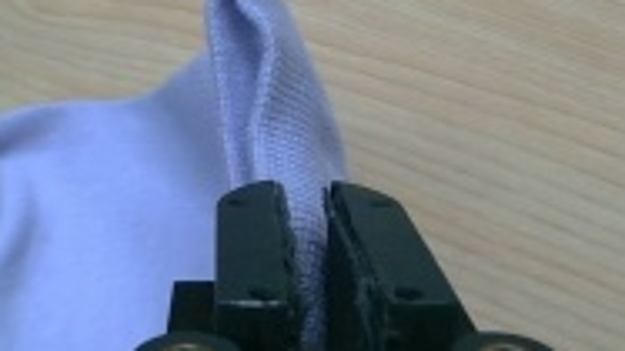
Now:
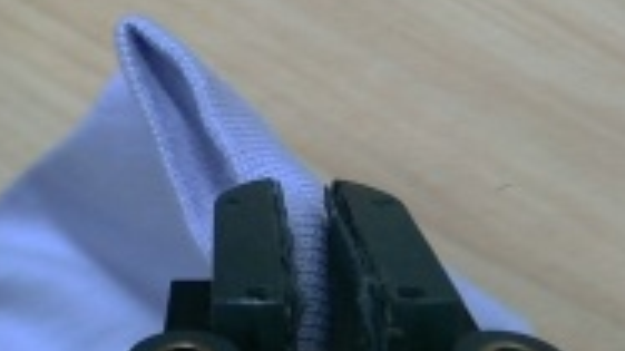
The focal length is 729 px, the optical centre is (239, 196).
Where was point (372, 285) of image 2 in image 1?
on the gripper
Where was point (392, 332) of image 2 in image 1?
on the gripper
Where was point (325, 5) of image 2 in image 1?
out of view
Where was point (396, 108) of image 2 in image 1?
out of view
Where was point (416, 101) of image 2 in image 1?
out of view
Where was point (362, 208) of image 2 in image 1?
on the gripper
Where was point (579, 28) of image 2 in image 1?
out of view
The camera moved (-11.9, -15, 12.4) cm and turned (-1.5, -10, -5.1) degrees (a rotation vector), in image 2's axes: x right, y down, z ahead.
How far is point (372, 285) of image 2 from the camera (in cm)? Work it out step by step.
Same point in image 1: it moves with the camera, so can't triangulate
Depth by eye ≈ 8.2 cm
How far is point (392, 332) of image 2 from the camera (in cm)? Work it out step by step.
Same point in image 1: it moves with the camera, so can't triangulate
Depth by eye ≈ 7.6 cm
